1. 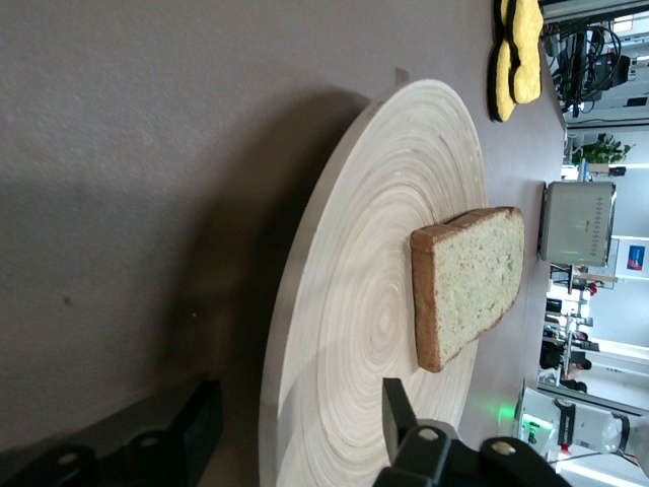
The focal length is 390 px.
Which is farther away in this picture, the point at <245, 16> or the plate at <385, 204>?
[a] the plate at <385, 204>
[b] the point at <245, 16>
a

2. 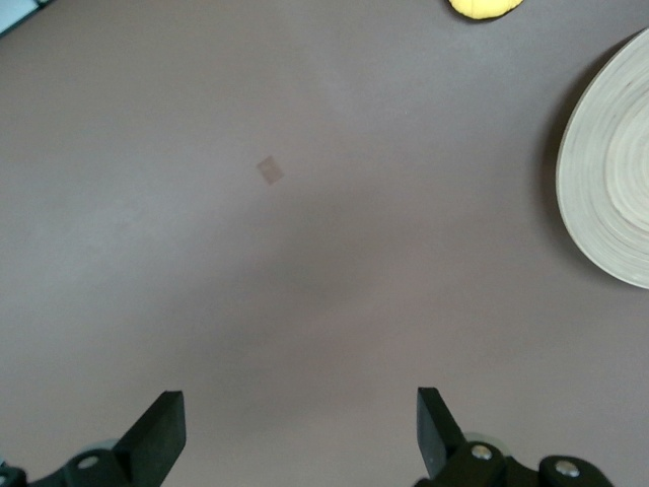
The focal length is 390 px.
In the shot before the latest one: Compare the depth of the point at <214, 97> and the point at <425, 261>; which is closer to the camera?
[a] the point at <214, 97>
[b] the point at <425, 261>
a

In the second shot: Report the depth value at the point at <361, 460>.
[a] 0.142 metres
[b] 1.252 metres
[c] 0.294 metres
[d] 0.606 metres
d

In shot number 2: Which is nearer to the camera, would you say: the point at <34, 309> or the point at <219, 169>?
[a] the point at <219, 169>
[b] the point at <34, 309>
a

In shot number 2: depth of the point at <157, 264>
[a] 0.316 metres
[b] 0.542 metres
b

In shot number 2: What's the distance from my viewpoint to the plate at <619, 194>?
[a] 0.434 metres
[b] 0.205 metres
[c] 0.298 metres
a

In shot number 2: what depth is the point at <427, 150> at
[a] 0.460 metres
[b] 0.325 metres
a

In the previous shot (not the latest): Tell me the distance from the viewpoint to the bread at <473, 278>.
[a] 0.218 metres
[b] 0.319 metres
b

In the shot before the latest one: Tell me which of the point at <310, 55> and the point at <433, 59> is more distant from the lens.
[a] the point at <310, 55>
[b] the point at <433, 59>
b

